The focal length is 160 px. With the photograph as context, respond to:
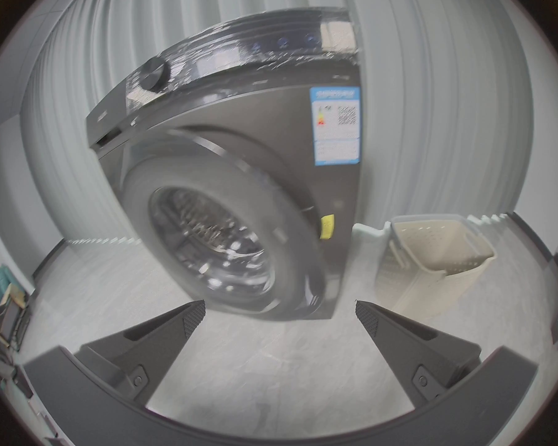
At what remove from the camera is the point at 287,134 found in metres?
0.215

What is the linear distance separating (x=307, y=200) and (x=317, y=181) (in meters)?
0.040

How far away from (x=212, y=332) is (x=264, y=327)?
9.09 inches

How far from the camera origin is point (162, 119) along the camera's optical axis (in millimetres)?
203

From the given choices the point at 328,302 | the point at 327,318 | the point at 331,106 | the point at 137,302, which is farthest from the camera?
the point at 137,302

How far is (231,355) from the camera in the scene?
1.635ft

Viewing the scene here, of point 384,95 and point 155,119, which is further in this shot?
point 384,95

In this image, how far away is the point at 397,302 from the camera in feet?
1.429

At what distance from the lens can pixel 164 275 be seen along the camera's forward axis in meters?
0.867

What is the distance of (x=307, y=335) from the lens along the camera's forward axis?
21.33 inches

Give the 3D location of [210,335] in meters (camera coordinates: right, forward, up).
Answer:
(-0.289, 0.564, -0.480)

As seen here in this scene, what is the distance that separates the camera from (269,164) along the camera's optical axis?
249mm

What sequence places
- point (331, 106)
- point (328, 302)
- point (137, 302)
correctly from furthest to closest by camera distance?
point (137, 302) > point (328, 302) > point (331, 106)

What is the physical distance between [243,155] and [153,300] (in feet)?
3.205

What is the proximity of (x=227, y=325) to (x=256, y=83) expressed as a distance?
78.6 cm

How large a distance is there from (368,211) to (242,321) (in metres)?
0.907

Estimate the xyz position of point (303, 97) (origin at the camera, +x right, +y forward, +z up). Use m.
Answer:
(0.033, 0.181, 0.169)

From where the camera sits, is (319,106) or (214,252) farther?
(214,252)

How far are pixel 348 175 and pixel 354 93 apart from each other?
0.404ft

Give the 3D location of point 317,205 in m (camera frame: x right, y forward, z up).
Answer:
(0.069, 0.281, 0.030)

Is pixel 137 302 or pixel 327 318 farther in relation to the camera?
pixel 137 302

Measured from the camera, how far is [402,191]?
0.785 meters

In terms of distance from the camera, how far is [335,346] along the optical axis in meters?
0.485
